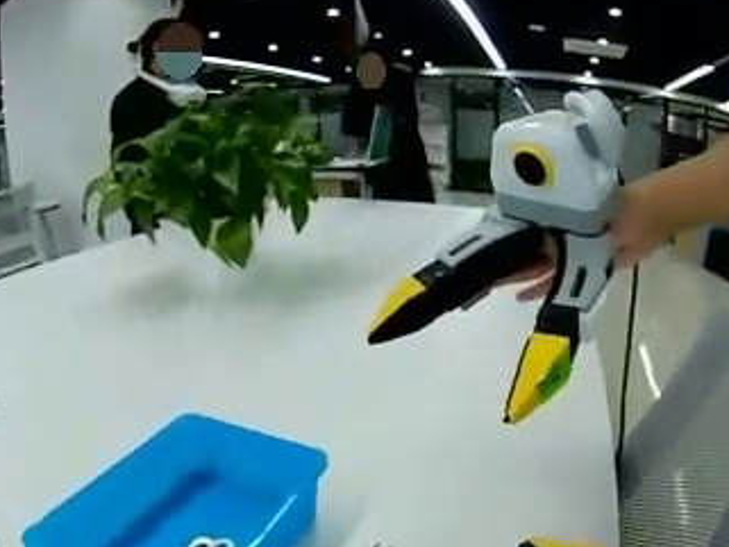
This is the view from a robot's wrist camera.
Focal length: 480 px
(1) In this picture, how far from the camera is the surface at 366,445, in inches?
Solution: I'd estimate 15.4 in.
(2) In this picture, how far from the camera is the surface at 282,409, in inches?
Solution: I'd estimate 17.3 in.
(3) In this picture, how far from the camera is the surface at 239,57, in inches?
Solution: I'd estimate 197.6 in.
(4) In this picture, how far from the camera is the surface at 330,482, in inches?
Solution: I'd estimate 13.5 in.
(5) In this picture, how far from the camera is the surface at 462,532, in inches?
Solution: I'd estimate 11.6 in.
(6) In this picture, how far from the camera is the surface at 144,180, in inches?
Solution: I'd estimate 26.1 in.
